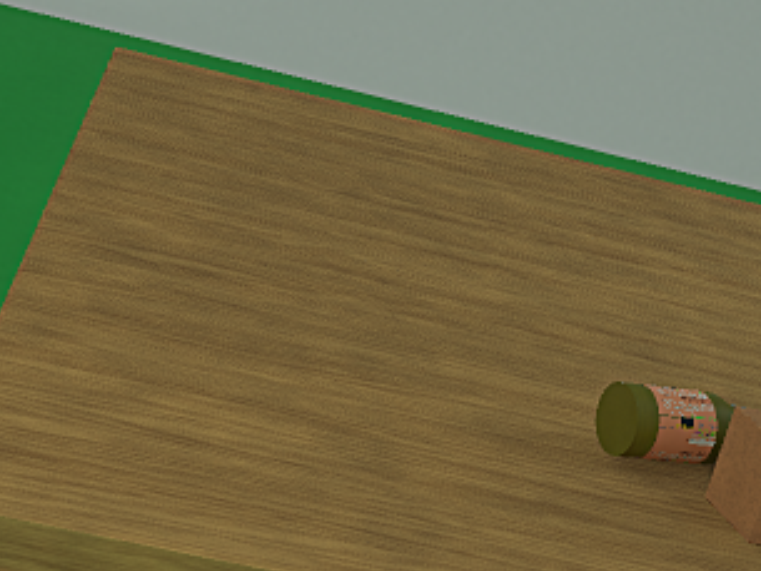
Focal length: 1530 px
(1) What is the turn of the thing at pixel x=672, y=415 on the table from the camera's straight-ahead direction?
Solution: roughly 64°
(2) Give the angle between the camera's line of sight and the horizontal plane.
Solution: roughly 17°
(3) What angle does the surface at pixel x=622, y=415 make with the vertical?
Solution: roughly 0°
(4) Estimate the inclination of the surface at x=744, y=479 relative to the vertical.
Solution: roughly 0°
